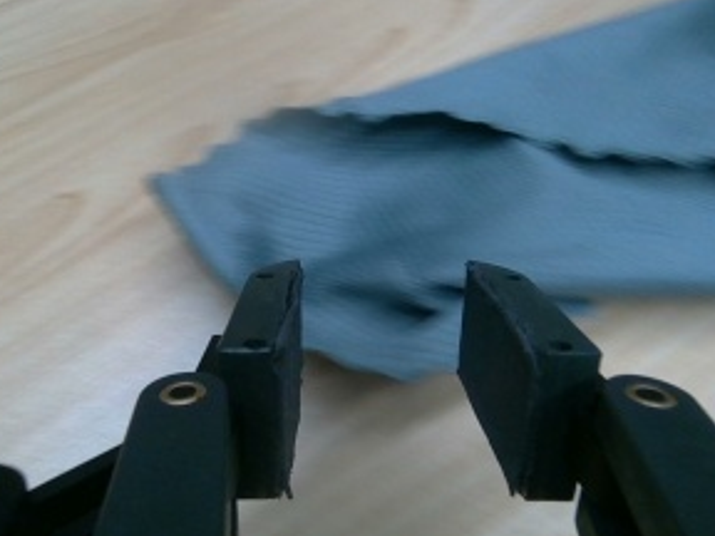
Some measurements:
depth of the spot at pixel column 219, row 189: 6.6 inches
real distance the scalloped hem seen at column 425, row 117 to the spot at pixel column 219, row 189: 2.9 inches
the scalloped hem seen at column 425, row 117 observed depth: 7.3 inches
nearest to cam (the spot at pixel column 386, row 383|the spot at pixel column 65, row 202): The spot at pixel column 386, row 383
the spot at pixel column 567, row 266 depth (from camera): 6.3 inches
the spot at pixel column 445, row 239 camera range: 6.4 inches
